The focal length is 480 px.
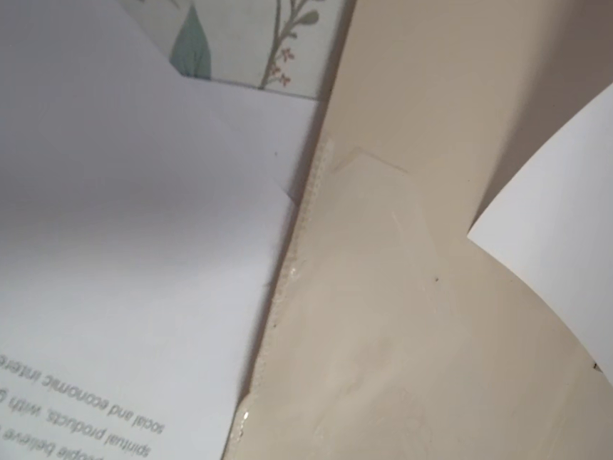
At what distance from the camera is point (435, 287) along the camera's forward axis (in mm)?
170

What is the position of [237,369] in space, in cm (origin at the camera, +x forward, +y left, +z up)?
(12.2, 1.9, -3.5)

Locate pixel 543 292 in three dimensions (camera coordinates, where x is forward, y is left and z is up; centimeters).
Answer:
(19.4, -9.0, -2.4)

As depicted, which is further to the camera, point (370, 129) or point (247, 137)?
point (370, 129)

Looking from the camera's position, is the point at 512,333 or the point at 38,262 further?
the point at 512,333

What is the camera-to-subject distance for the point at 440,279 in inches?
6.72

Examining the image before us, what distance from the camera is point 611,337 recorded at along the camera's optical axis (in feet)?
0.61

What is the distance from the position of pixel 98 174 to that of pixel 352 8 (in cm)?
7.0

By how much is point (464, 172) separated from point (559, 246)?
53mm

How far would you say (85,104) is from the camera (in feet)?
0.28

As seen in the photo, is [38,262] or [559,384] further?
[559,384]

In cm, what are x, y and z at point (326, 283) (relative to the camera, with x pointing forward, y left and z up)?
(13.6, -0.5, -1.5)

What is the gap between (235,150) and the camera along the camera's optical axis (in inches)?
4.28

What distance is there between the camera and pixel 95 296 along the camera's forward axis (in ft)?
0.31

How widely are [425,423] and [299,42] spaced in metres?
0.14

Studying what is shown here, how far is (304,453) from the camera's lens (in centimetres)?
14.8

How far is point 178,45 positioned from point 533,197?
0.14 m

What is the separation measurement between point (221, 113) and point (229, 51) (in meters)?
0.01

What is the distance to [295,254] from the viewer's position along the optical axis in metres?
0.13

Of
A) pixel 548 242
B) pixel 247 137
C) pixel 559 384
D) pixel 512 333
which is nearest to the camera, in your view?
pixel 247 137

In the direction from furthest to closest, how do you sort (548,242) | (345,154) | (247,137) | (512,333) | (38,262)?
(512,333) > (548,242) > (345,154) > (247,137) > (38,262)

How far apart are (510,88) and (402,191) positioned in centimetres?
5.2

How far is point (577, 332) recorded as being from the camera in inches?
7.52
